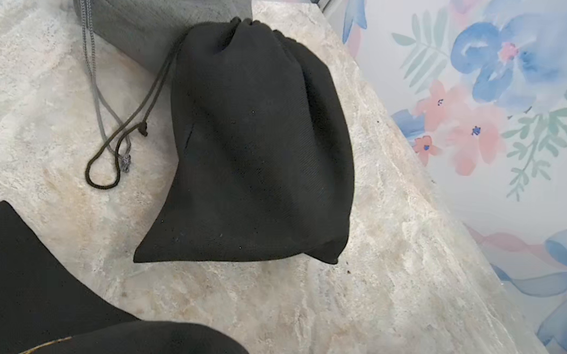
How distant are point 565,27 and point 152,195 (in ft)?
1.786

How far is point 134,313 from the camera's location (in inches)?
9.87

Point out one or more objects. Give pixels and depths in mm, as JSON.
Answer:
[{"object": "bulging black pouch", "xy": [256, 150], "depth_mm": 275}]

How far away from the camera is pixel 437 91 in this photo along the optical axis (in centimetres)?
67.8

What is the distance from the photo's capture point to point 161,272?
0.926ft

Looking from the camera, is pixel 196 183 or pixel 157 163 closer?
pixel 196 183

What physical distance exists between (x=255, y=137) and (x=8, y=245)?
0.193 m

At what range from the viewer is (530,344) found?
1.823ft

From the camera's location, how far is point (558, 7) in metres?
0.578

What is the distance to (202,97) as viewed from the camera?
0.289 meters

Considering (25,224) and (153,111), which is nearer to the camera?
(25,224)

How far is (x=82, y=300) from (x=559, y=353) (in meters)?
0.691

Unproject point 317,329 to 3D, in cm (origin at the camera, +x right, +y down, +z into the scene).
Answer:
(3.1, 13.9, 35.2)

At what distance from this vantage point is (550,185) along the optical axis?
1.986ft

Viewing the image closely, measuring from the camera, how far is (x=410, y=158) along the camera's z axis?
24.53 inches

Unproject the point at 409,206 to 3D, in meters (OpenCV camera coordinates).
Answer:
(0.162, 0.043, 0.554)

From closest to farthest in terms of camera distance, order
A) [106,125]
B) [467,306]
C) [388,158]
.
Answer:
[106,125] → [467,306] → [388,158]

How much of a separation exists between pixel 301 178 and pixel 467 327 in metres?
0.348
